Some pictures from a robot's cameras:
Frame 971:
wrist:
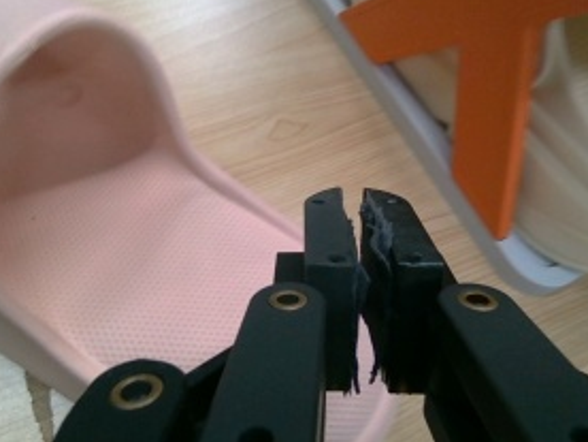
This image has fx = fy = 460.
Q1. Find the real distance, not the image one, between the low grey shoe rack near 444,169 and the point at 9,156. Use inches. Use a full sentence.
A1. The point at 9,156 lies at a distance from the low grey shoe rack near 444,169 of about 7.2 inches.

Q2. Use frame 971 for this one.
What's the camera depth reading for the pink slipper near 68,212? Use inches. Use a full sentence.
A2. Along the camera's viewing axis, the pink slipper near 68,212 is 6.8 inches out.

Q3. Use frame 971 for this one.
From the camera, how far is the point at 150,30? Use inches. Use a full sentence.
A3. The estimated depth of the point at 150,30 from the camera is 9.3 inches.

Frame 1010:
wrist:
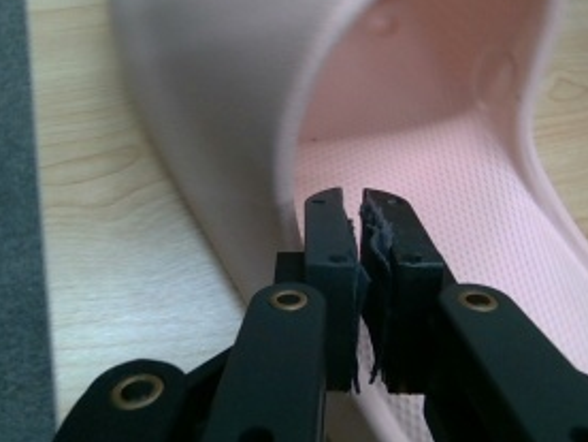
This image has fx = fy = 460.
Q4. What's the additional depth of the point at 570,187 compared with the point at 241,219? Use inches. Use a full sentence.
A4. The front-to-back separation from the point at 241,219 back to the point at 570,187 is 2.3 inches.

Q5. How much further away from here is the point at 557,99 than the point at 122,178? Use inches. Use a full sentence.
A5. The point at 557,99 sits deeper in the scene than the point at 122,178, by 1.6 inches.

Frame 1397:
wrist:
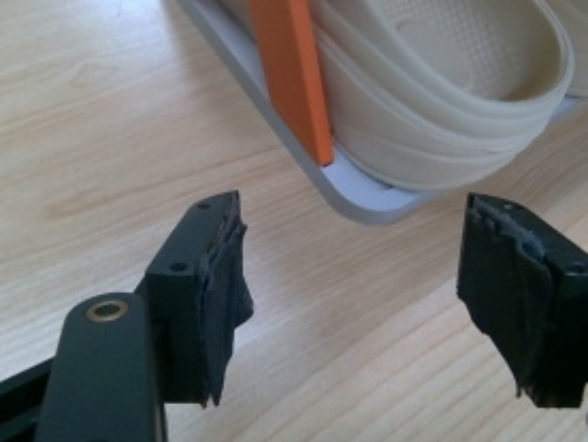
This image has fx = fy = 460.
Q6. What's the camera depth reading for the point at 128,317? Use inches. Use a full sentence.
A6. Looking through the camera, the point at 128,317 is about 2.7 inches away.

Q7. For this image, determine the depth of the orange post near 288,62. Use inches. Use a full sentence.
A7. The orange post near 288,62 appears at a camera distance of 6.7 inches.

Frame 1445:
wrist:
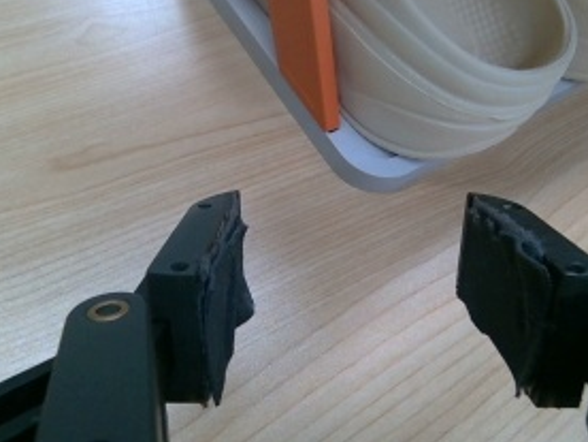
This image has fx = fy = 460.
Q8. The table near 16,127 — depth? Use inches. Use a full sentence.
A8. The distance between the lens and the table near 16,127 is 7.0 inches.

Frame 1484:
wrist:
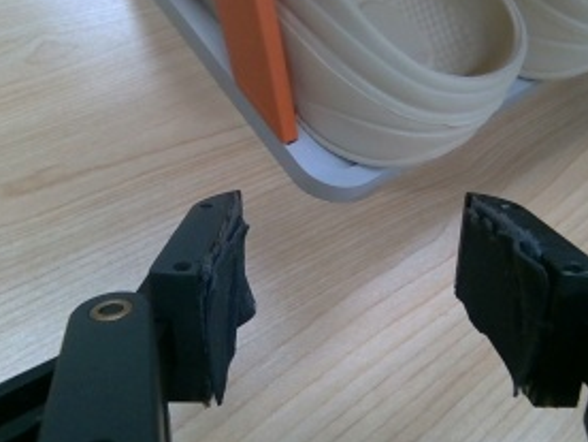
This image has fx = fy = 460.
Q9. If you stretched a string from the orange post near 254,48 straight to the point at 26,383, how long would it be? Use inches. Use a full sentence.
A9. The direct distance between the orange post near 254,48 and the point at 26,383 works out to 5.4 inches.

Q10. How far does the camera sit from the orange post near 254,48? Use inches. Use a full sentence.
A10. In camera coordinates, the orange post near 254,48 has a depth of 6.8 inches.

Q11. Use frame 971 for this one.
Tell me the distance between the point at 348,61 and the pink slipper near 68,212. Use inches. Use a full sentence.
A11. The pink slipper near 68,212 lies at a distance from the point at 348,61 of about 6.4 inches.

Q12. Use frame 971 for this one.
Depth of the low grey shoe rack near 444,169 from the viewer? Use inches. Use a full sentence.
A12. The scene depth at the low grey shoe rack near 444,169 is 8.5 inches.

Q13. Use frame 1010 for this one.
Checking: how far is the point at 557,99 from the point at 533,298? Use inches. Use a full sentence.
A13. Measured in 3D, the distance from the point at 557,99 to the point at 533,298 is 3.5 inches.

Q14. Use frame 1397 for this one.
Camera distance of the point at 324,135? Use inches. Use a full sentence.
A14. The z-distance from the camera to the point at 324,135 is 7.1 inches.

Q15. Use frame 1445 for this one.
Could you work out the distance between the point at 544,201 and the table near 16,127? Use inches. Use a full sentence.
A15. In the real scene, the point at 544,201 and the table near 16,127 are separated by 8.9 inches, point to point.

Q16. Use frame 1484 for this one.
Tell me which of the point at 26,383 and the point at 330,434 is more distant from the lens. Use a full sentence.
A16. Of the point at 26,383 and the point at 330,434, the more remote from the camera is the point at 330,434.

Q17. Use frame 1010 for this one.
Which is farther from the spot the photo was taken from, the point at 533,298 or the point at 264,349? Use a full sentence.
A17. Ranking the point at 533,298 and the point at 264,349 by depth, the farther comes out as the point at 533,298.

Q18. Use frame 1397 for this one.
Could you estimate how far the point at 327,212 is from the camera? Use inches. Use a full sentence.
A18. In camera coordinates, the point at 327,212 has a depth of 7.6 inches.

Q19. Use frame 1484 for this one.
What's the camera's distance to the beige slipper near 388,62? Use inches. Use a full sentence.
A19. The depth of the beige slipper near 388,62 is 6.0 inches.

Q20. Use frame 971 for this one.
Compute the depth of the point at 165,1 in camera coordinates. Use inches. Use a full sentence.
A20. The camera sees the point at 165,1 at a depth of 9.7 inches.

